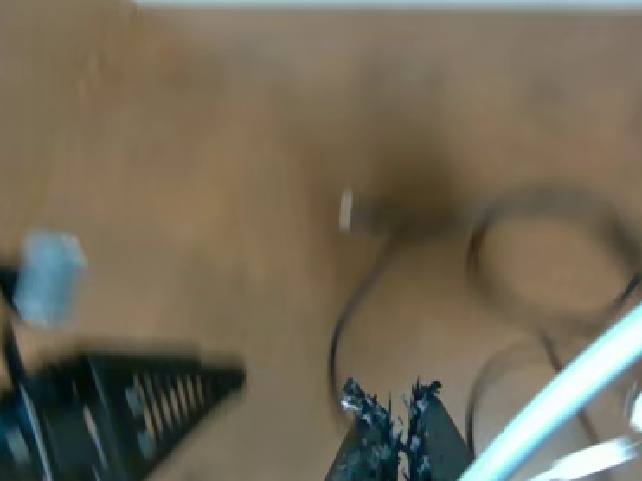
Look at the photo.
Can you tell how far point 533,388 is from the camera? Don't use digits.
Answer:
forty-three centimetres
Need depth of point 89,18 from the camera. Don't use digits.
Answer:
ninety centimetres
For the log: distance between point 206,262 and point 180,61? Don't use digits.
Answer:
thirty-three centimetres
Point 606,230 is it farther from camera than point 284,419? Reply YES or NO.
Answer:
NO
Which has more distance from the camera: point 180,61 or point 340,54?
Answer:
point 180,61
